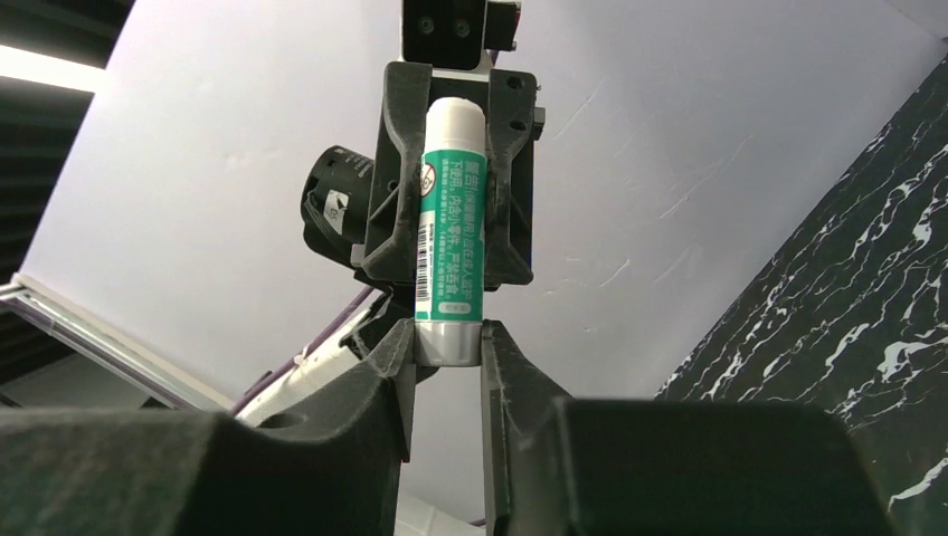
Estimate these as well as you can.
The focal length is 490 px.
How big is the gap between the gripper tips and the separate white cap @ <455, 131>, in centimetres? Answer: 5.9
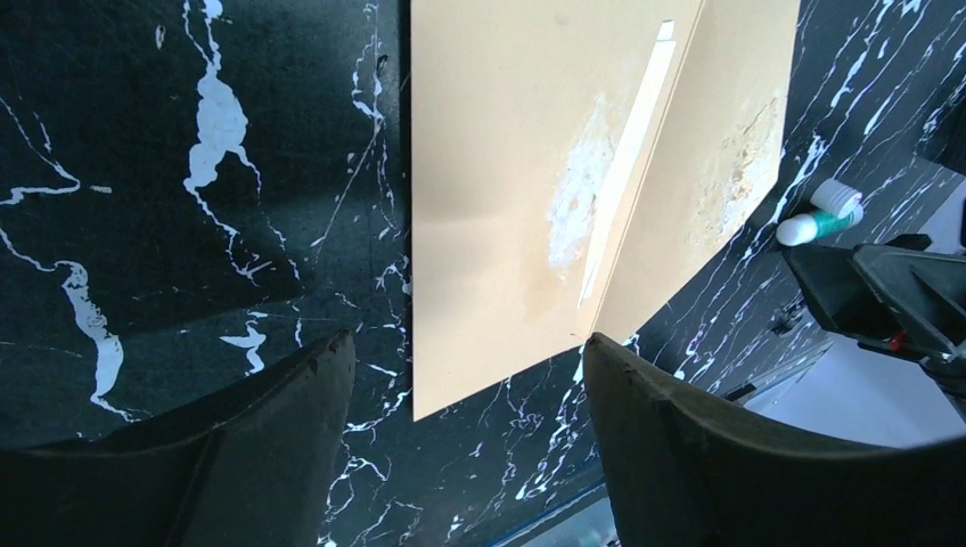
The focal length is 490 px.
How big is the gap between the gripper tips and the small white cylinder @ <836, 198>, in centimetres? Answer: 30.2
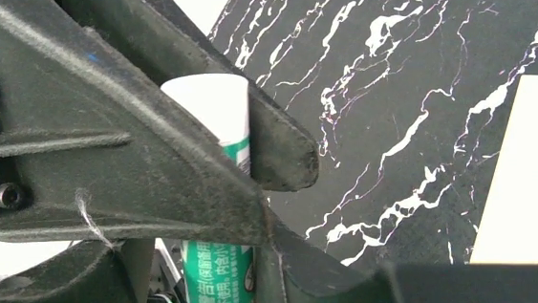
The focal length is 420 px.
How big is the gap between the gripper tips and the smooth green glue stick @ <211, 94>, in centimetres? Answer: 6.5
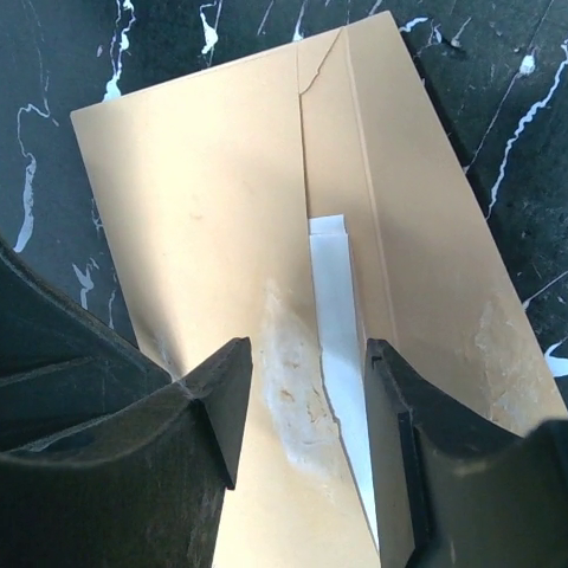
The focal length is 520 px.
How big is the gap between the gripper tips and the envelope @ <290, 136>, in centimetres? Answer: 6.5
